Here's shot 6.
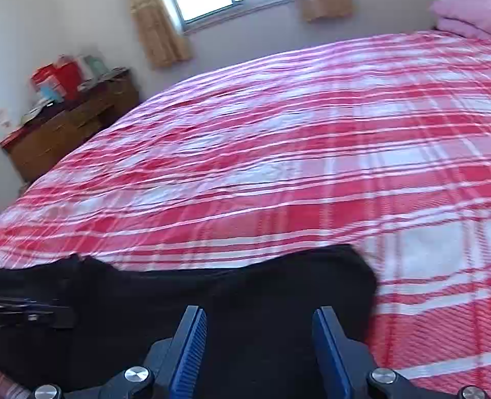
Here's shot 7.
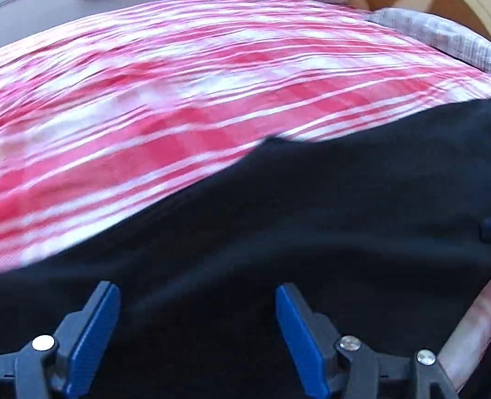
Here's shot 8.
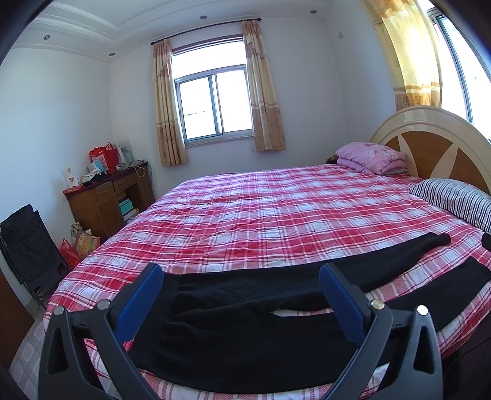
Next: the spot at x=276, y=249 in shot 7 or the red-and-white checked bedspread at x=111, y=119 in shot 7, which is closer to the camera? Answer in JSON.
{"value": "spot at x=276, y=249 in shot 7"}
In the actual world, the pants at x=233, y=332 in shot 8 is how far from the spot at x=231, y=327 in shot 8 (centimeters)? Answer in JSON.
{"value_cm": 1}
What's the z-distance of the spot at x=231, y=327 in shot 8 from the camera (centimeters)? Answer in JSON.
{"value_cm": 27}
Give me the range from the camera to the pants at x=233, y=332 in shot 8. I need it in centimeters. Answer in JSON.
{"value_cm": 27}
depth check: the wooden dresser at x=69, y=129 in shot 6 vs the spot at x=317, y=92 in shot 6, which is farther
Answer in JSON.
{"value": "wooden dresser at x=69, y=129 in shot 6"}
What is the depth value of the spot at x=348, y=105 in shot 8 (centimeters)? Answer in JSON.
{"value_cm": 170}
